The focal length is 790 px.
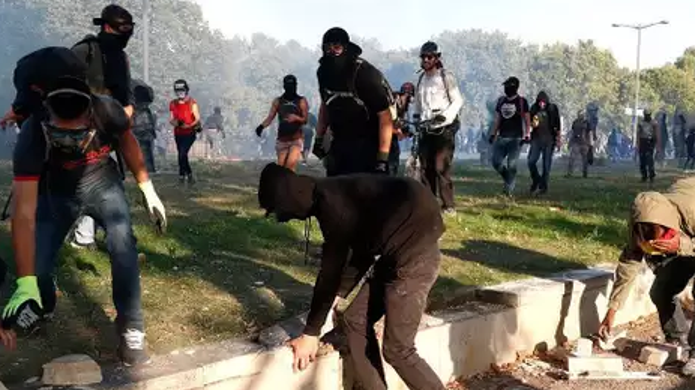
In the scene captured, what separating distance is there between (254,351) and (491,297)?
203 centimetres

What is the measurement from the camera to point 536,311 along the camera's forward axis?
528cm

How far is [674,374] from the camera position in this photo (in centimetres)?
491

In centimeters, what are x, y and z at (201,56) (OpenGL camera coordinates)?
(-1222, 1165, -6668)

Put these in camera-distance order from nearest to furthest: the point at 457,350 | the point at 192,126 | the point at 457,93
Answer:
the point at 457,350 < the point at 457,93 < the point at 192,126

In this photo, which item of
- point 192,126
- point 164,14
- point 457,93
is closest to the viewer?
point 457,93

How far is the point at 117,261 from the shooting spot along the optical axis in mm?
3707

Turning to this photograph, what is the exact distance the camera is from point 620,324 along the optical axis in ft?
19.8

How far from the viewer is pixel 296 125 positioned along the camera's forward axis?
9078mm

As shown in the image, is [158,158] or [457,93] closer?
[457,93]

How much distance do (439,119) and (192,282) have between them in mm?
3881

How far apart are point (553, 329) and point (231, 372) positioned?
2742mm

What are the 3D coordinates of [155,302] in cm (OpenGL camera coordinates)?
(-115, -64, -475)

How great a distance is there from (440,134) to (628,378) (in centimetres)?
409

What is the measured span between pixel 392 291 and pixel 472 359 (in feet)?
4.42

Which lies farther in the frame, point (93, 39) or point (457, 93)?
point (457, 93)

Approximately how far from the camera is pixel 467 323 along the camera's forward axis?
15.4 ft

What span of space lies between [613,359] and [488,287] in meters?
0.95

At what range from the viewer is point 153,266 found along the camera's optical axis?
5.70 metres

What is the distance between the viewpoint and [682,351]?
5082 mm

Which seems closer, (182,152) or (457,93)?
(457,93)

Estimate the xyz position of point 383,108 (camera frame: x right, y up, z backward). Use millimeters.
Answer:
(235, 562, -5159)

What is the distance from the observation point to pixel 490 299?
17.0 feet
